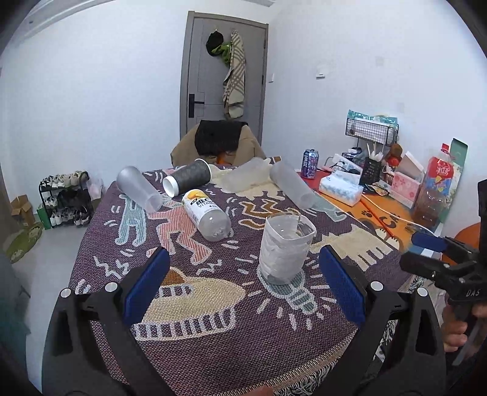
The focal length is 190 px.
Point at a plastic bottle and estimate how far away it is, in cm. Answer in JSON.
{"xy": [212, 221], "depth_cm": 34.4}
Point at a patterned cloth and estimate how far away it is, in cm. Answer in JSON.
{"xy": [217, 330], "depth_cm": 19.6}
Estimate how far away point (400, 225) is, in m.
0.443
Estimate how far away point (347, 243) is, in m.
0.365
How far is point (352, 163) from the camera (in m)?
0.829
